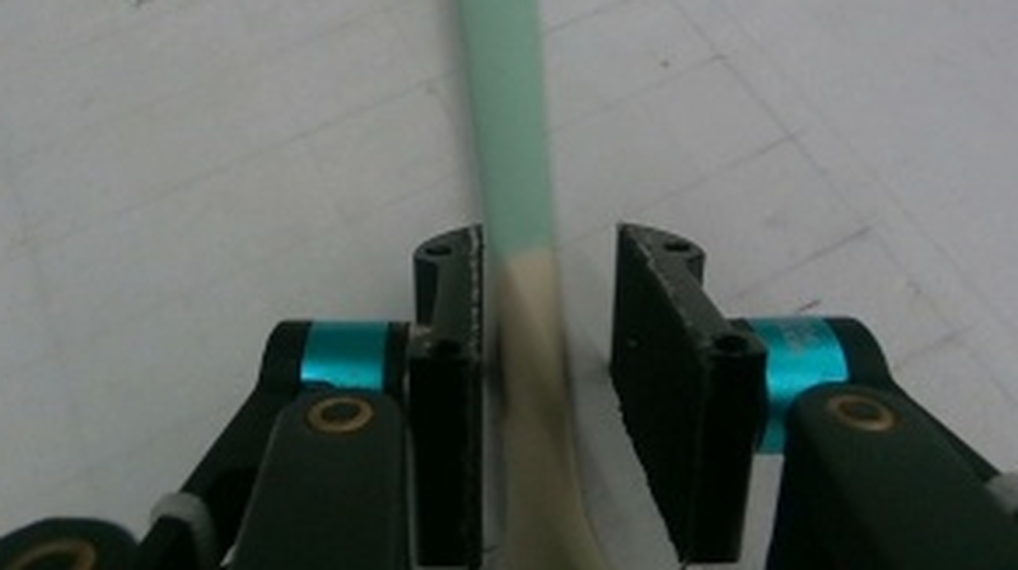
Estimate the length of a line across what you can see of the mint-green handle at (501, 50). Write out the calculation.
True size ≈ 1.3 cm
Opposite edges: (462, 55), (539, 46)
Size in the image = sqrt((539 - 462)^2 + (55 - 46)^2) = 78 px
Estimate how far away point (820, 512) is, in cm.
6.0
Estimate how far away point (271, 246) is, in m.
0.120
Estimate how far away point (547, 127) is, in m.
0.127
